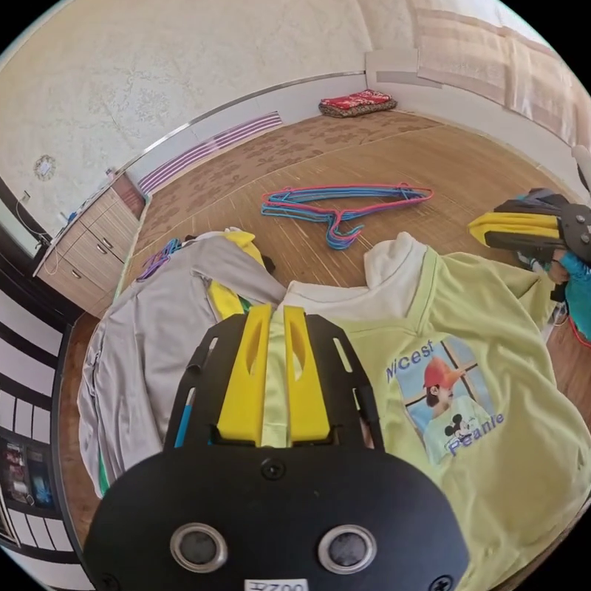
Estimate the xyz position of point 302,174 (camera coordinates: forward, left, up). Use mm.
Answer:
(706, -31, 448)

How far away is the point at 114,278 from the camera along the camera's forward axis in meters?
1.252

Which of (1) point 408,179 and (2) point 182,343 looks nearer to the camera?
(2) point 182,343

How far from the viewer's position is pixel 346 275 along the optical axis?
1.295 feet

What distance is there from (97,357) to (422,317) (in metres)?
0.686

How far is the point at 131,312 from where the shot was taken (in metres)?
0.421

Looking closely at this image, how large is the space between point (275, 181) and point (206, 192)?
39.3 cm

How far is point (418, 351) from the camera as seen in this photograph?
24.3 centimetres

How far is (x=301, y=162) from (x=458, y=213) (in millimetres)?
638

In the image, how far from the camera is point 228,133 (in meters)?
1.220

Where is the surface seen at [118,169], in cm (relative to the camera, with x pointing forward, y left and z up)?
(103.2, 129.0, 96.2)

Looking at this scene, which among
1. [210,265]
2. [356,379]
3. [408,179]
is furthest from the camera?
[408,179]

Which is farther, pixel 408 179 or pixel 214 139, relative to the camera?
pixel 214 139

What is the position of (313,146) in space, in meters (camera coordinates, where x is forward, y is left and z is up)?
(0.881, -0.098, 0.730)

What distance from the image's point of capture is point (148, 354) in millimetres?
339

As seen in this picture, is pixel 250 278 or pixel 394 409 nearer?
pixel 394 409

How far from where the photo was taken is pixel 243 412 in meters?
0.063

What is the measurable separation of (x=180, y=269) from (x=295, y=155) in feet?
2.590

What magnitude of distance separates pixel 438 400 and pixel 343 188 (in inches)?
20.62

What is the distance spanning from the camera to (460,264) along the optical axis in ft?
1.048

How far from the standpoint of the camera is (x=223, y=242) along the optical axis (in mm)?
386

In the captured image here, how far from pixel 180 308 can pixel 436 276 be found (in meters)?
0.463

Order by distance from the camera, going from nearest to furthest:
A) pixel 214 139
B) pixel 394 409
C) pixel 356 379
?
pixel 356 379 < pixel 394 409 < pixel 214 139
